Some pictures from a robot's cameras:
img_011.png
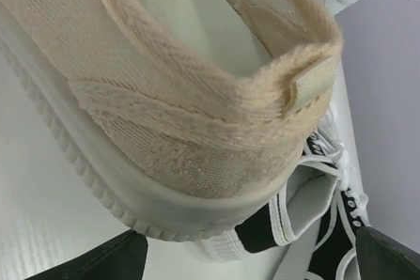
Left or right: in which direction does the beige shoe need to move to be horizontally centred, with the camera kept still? right
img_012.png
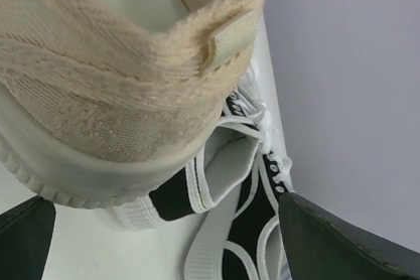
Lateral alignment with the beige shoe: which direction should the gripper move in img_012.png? left
